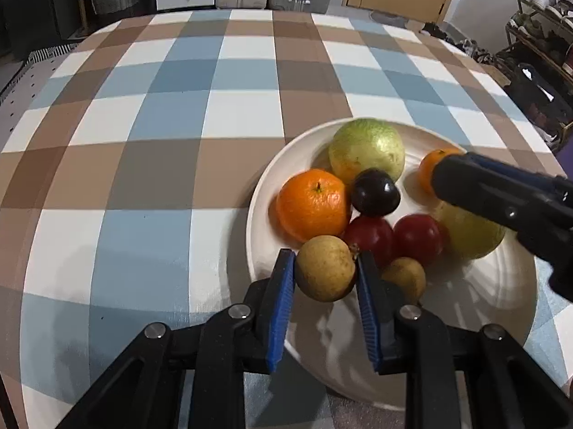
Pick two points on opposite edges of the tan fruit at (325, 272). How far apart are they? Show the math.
True span ≈ 2.8 cm
Edges: (325, 235), (325, 302)
Apparent span = 302 - 235 = 67 px
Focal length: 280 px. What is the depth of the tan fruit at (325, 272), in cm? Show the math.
Distance = focal length × true span / apparent span = 280 × 2.8 / 67 = 11.7 cm
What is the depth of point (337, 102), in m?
0.262
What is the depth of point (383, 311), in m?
0.080
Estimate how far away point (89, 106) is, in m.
0.196
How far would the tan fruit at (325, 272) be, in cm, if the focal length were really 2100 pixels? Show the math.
Distance = focal length × true span / apparent span = 2100 × 2.8 / 67 = 87.8 cm
